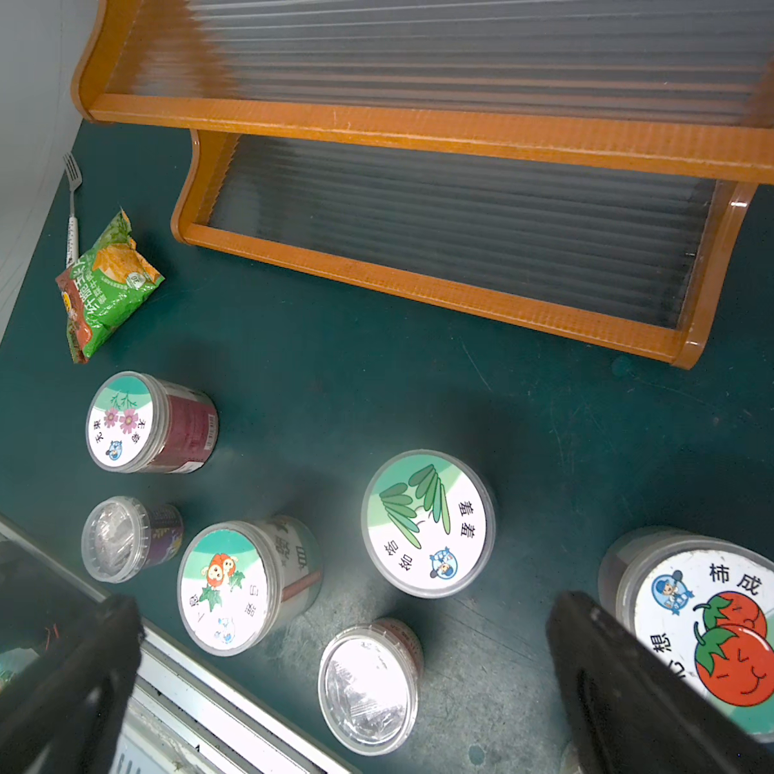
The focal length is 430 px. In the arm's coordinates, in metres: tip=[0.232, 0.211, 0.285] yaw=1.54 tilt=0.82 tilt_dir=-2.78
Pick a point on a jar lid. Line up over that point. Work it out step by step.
Jar lid: at (428, 514)
Going straight down, the gripper lands at: (457, 551)
Offset right in the image ≈ -0.017 m
Offset up in the image ≈ 0.019 m
Image right, in the arm's axes = (cos(yaw), sin(yaw)) = (cos(1.54), sin(1.54)) = (0.031, 1.000)
Image up, in the arm's axes = (-sin(yaw), cos(yaw)) = (-1.000, 0.031)
Move = offset right × image right + offset up × image up = -0.017 × (0.031, 1.000) + 0.019 × (-1.000, 0.031) = (-0.020, -0.016) m
Target = tip + move = (0.232, 0.211) + (-0.020, -0.016) = (0.212, 0.195) m
Length of the move = √((-0.020)² + (-0.016)²) = 0.026 m
Lined up already (within 0.02 m)? 0.026 ≥ 0.02, so no
